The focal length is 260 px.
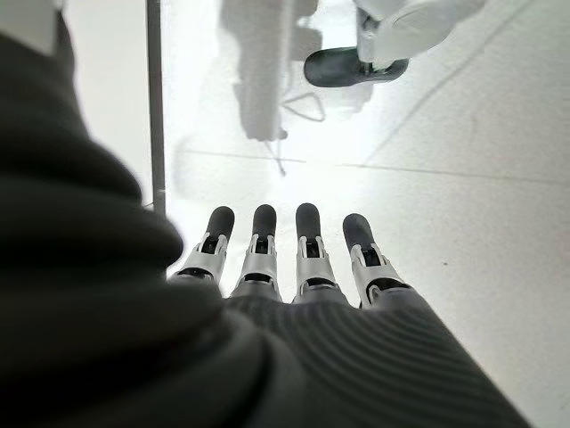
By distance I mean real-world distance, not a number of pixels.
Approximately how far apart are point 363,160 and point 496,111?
23.2 cm

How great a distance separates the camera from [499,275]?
1.719ft

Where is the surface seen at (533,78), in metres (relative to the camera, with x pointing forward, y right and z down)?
(0.438, 0.461, -0.236)

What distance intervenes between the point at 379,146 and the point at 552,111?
0.29 meters

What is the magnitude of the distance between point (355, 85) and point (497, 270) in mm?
460

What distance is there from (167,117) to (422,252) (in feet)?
1.92

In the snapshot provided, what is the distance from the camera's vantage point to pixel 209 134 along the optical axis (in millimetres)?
542

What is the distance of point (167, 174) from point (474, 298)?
2.250 ft

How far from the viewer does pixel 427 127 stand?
0.49m

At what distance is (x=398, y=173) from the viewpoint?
52.3 cm

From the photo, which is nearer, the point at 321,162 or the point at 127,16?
the point at 127,16

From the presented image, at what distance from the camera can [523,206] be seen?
48.8 centimetres

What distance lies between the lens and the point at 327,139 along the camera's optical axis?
53.1cm

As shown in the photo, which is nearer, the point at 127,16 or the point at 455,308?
the point at 127,16

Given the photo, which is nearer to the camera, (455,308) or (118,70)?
(118,70)

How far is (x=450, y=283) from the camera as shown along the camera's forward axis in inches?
21.41

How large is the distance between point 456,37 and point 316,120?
26.4 cm

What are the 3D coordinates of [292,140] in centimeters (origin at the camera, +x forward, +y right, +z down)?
(53.5, 6.0, -15.4)

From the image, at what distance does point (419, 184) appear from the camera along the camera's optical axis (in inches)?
20.37

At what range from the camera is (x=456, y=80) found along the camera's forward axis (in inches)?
18.20

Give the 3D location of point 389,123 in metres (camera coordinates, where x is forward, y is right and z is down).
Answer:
(0.508, 0.243, -0.178)
